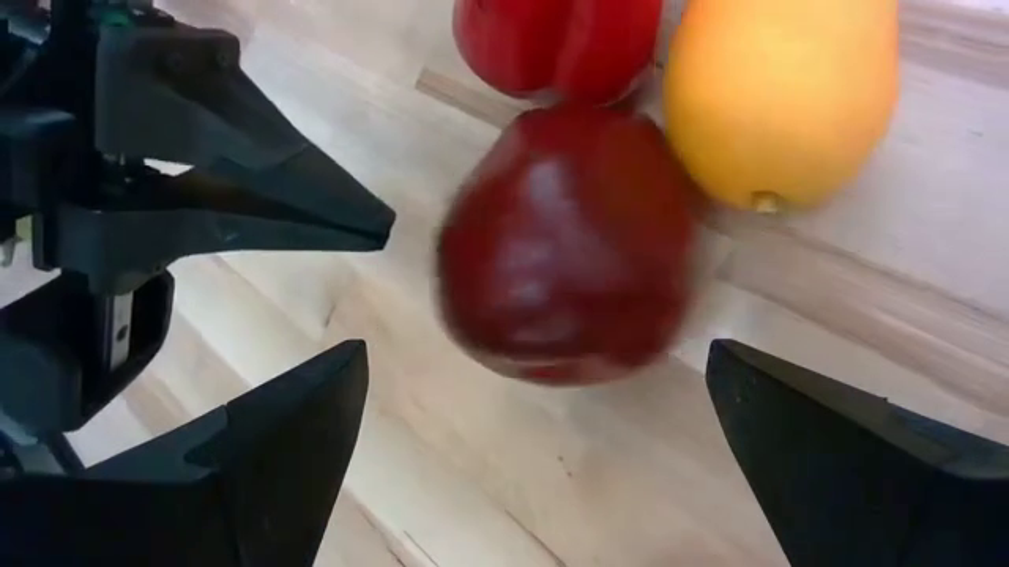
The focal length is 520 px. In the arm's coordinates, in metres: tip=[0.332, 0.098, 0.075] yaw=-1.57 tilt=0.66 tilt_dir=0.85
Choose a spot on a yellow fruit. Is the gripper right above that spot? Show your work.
Yellow fruit: pixel (782, 79)
Where the gripper would land: (589, 359)
Gap right in the picture ≈ 0.044 m
Gap up in the picture ≈ 0.066 m
Picture right, in the arm's axes = (cos(yaw), sin(yaw)) = (cos(-1.57), sin(-1.57)) = (0.001, -1.000)
Picture up, in the arm's axes = (-sin(yaw), cos(yaw)) = (1.000, 0.001)
Move = gap right × picture right + gap up × picture up = 0.044 × (0.001, -1.000) + 0.066 × (1.000, 0.001) = (0.066, -0.044) m
New position = tip + move = (0.332, 0.098) + (0.066, -0.044) = (0.398, 0.054) m
Distance to move = √(0.066² + (-0.044)²) = 0.079 m
Lined up (within 0.02 m)? 0.079 ≥ 0.02, so no
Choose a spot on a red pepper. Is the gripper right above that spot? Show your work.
Red pepper: pixel (565, 49)
Where the gripper would land: (589, 359)
Gap right in the picture ≈ -0.012 m
Gap up in the picture ≈ 0.089 m
Picture right, in the arm's axes = (cos(yaw), sin(yaw)) = (cos(-1.57), sin(-1.57)) = (0.001, -1.000)
Picture up, in the arm's axes = (-sin(yaw), cos(yaw)) = (1.000, 0.001)
Move = gap right × picture right + gap up × picture up = -0.012 × (0.001, -1.000) + 0.089 × (1.000, 0.001) = (0.089, 0.012) m
New position = tip + move = (0.332, 0.098) + (0.089, 0.012) = (0.421, 0.110) m
Distance to move = √(0.089² + 0.012²) = 0.090 m
Lined up (within 0.02 m)? 0.090 ≥ 0.02, so no
